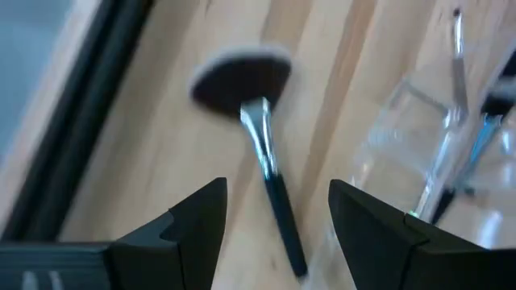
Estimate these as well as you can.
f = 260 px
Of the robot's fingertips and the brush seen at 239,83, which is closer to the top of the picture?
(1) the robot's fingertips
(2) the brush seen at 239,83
(2) the brush seen at 239,83
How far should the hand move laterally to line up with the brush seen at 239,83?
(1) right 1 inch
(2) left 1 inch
(2) left 1 inch
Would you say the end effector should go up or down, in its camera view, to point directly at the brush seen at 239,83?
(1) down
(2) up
(2) up
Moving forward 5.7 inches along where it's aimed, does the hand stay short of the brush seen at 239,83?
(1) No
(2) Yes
(1) No
